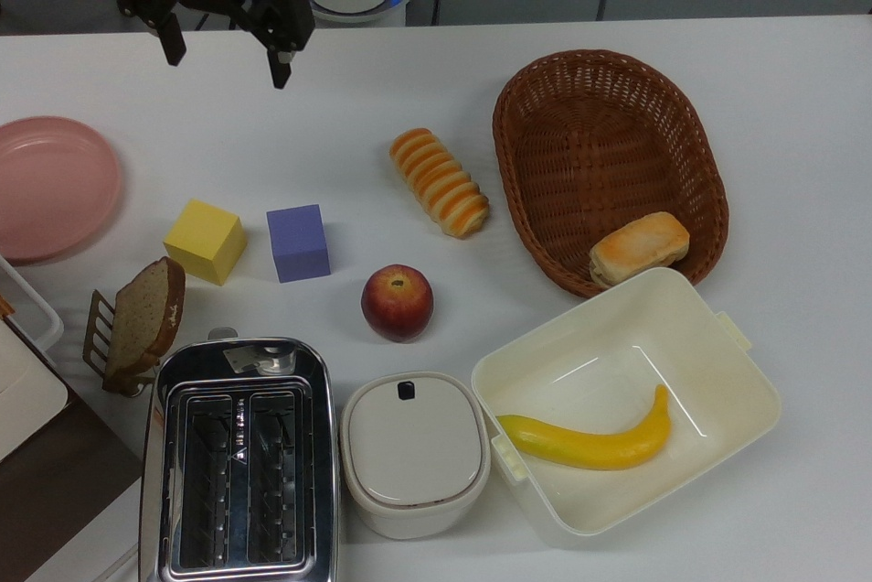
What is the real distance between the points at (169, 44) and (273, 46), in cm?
9.7
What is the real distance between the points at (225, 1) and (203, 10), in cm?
3.2
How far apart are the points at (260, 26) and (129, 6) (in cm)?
11.0
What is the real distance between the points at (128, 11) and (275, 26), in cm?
11.5
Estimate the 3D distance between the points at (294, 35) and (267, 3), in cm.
3.8
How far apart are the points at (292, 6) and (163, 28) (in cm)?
12.3
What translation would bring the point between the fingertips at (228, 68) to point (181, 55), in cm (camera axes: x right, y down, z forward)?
-4.1, -1.2, 0.6
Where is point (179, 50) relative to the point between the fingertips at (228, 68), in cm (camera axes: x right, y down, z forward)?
-4.1, -1.5, 0.2
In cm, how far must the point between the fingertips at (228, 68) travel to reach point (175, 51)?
4.4
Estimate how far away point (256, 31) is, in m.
0.607
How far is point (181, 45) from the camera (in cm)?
66.8
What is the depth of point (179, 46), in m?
0.666
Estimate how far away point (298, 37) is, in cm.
60.0
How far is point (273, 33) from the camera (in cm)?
61.0
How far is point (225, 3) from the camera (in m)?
0.586
